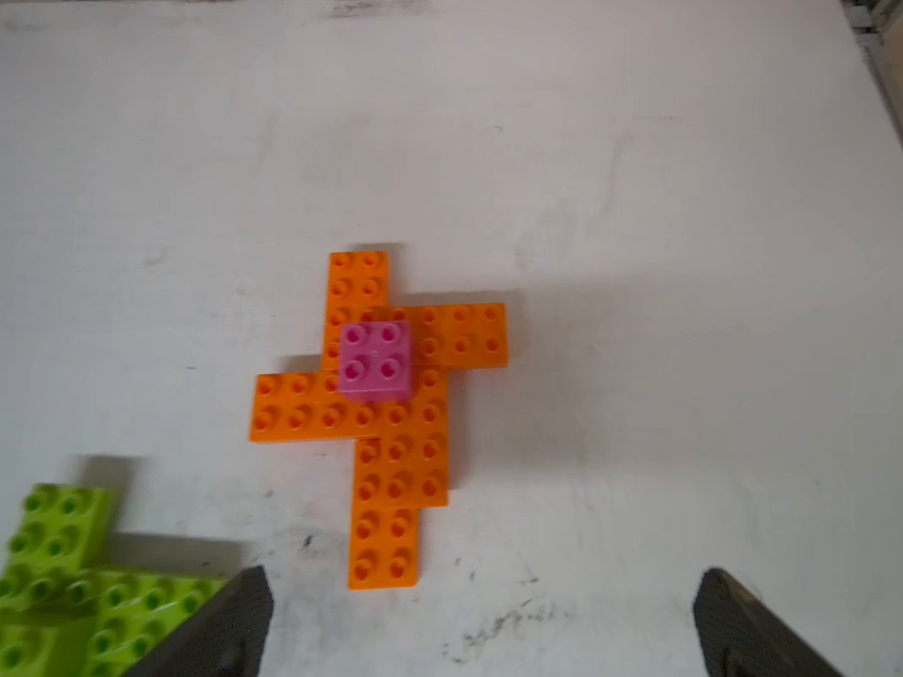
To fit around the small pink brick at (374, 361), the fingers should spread 3.5cm.
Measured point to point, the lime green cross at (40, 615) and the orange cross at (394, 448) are 16.2cm apart.
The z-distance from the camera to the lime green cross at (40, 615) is 17.9cm.
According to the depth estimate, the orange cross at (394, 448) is 20.3cm from the camera.
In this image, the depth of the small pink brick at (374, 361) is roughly 19.6cm.
